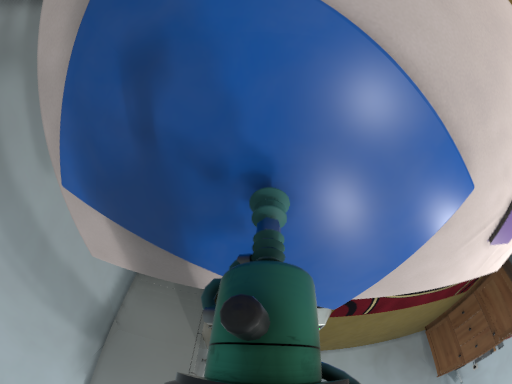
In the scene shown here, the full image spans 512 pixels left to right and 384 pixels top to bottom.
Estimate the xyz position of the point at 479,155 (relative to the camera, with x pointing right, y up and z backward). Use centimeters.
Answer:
(24.7, 4.0, -12.4)

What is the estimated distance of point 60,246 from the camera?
1.367 ft

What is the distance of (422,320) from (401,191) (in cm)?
266.9

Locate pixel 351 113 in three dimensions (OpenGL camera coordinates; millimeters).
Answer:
(58, 48, -109)

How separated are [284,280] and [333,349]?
2.569 metres

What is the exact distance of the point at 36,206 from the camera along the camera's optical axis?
1.056 ft

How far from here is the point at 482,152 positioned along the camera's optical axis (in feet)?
0.397

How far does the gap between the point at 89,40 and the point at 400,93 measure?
0.721ft

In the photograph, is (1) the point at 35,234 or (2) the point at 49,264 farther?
(2) the point at 49,264

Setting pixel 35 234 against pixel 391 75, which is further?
pixel 35 234

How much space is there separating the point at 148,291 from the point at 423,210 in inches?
44.35

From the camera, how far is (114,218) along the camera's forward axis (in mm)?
170

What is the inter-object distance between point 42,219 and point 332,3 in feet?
2.414

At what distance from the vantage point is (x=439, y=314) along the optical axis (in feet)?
4.702

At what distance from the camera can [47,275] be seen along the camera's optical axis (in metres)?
0.343

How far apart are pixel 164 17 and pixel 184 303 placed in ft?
3.459

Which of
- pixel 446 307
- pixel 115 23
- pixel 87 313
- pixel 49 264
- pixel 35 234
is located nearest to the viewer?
pixel 115 23

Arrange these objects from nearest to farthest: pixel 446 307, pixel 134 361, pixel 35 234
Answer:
pixel 35 234 → pixel 134 361 → pixel 446 307

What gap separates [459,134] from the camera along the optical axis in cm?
11.9

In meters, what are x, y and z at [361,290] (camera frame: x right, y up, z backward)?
(0.132, -0.123, -0.211)

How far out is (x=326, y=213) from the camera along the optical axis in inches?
5.88

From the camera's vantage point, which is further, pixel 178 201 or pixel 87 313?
pixel 87 313

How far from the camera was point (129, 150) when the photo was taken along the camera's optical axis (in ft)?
0.427
